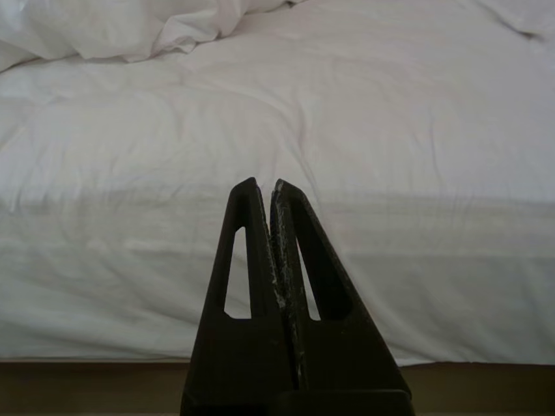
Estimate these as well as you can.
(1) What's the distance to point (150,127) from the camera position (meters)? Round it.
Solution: 0.42
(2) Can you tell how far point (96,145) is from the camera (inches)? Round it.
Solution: 16
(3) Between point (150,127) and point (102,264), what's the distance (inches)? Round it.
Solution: 6
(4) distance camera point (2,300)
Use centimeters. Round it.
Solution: 42
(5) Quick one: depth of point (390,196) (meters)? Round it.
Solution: 0.40
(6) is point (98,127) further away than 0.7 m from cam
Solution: No.
